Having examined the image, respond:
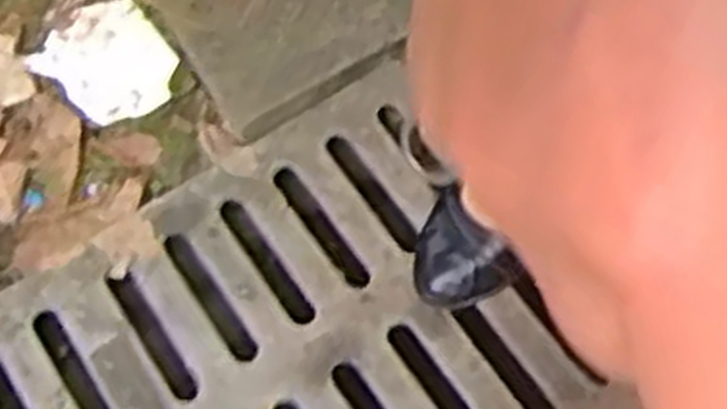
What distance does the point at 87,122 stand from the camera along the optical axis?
3.212 feet

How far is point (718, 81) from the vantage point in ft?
0.398

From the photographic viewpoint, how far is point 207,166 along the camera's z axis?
0.973 meters

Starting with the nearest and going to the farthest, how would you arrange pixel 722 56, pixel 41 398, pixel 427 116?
pixel 722 56 → pixel 427 116 → pixel 41 398

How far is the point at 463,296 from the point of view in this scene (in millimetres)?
879

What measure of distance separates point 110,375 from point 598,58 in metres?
0.806

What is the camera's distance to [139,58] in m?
1.001

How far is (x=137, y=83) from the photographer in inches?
39.11

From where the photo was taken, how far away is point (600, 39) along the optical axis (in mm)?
125

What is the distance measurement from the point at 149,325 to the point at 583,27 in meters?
0.817

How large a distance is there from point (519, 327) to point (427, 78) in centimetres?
75.0

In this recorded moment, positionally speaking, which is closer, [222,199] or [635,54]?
[635,54]

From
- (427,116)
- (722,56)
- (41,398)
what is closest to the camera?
(722,56)

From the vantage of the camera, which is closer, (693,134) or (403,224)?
(693,134)

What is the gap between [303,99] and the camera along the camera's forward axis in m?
0.978

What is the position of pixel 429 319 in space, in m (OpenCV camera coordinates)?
(0.052, 0.090, 0.888)

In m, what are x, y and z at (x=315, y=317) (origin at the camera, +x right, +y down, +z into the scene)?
(-0.037, 0.089, 0.900)

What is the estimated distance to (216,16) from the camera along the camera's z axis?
1000 mm

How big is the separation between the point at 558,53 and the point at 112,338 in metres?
0.817

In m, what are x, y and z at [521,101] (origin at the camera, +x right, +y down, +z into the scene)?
(0.019, -0.012, 0.135)

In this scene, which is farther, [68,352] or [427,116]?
[68,352]

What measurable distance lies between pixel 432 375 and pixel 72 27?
44.4 centimetres
